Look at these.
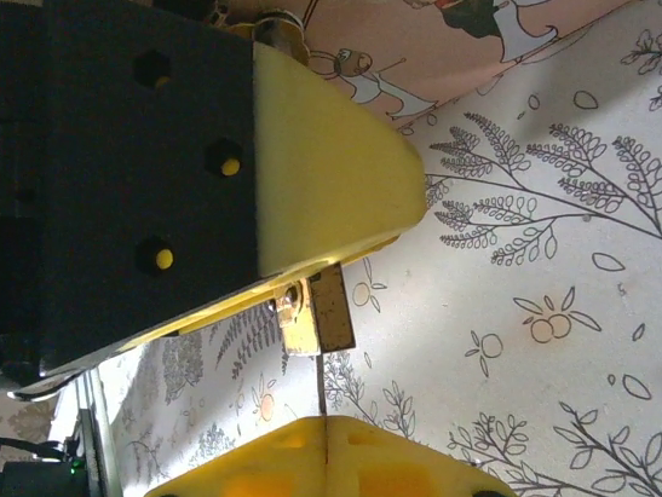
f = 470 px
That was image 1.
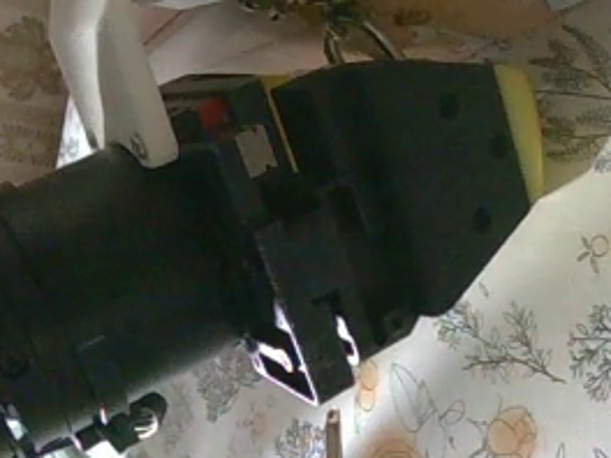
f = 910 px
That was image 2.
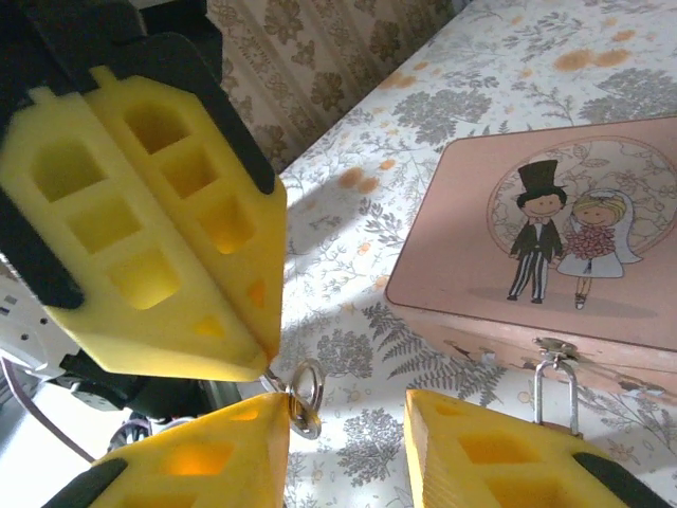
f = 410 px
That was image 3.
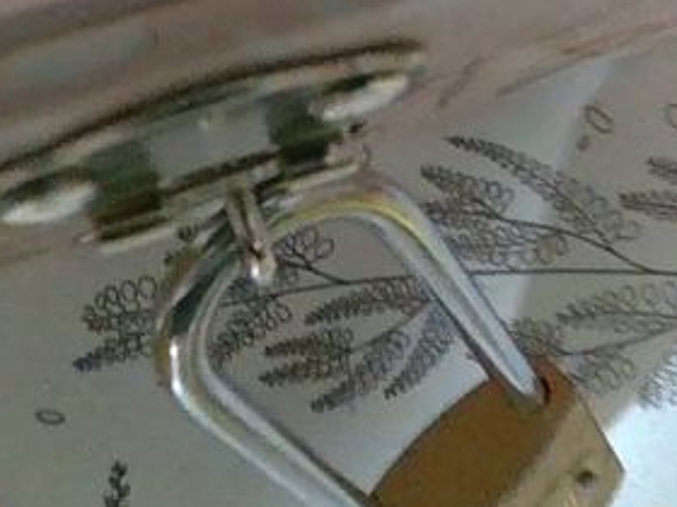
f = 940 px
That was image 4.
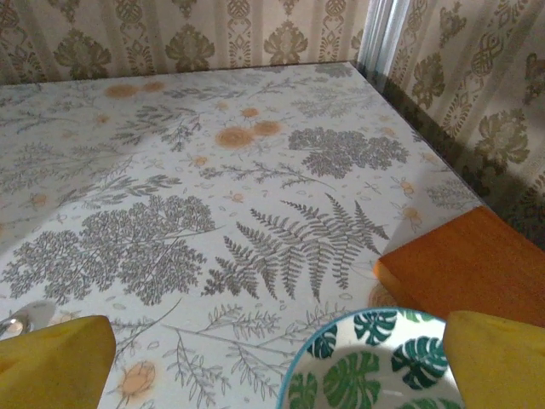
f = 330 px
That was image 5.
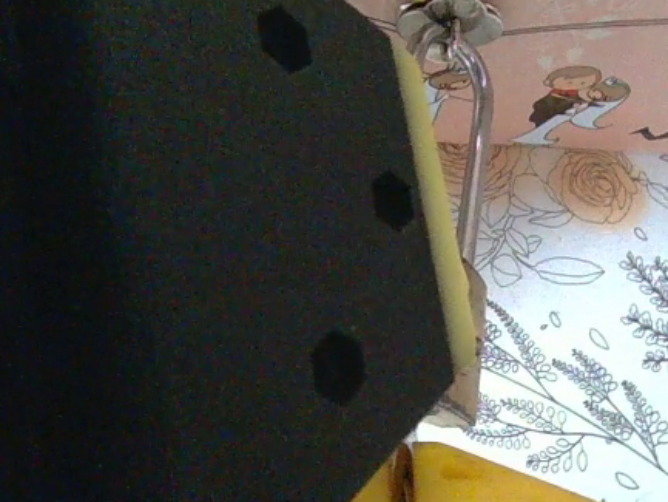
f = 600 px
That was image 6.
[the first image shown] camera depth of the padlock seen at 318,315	89 millimetres.
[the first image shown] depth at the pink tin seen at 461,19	110 millimetres.
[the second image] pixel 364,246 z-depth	211 millimetres.
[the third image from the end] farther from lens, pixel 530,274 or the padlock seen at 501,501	Pixel 530,274.
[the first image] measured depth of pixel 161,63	73 millimetres.
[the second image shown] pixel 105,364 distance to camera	188 millimetres.
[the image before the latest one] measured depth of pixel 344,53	534 millimetres.
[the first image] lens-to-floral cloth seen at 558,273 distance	100 millimetres.
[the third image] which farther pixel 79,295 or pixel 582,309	Pixel 582,309.
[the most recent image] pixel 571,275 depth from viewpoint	167 millimetres.
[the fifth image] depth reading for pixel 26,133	358 millimetres.
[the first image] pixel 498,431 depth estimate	102 millimetres.
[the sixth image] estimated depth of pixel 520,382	156 millimetres.
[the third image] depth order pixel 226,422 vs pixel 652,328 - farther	Pixel 652,328.
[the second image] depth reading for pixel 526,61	263 millimetres.
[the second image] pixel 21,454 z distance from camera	188 millimetres.
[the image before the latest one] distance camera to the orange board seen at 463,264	240 millimetres.
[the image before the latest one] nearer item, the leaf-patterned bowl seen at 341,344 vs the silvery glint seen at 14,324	The leaf-patterned bowl.
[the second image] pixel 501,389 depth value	250 millimetres.
